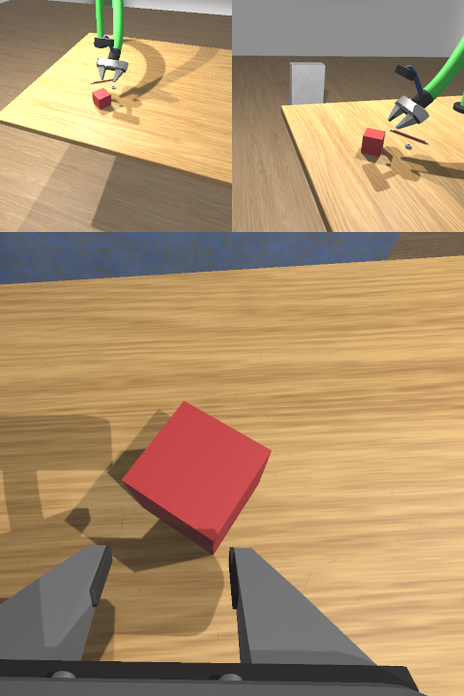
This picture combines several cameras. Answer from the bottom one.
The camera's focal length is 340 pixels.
The block at <197, 476> has a depth from the camera of 16.1 cm.
The point at <265, 476> has a depth from the camera of 21.7 cm.
The point at <183, 366> has a depth from the camera of 24.6 cm.
The point at <266, 557> has a depth from the camera of 19.9 cm.
The point at <61, 324> has a depth from the camera of 25.5 cm.
The point at <376, 618> has a depth from the camera of 19.1 cm.
The distance from the camera to the point at <373, 472> is 22.2 cm.
The distance between the camera and the point at <274, 360> comes out to 25.1 cm.
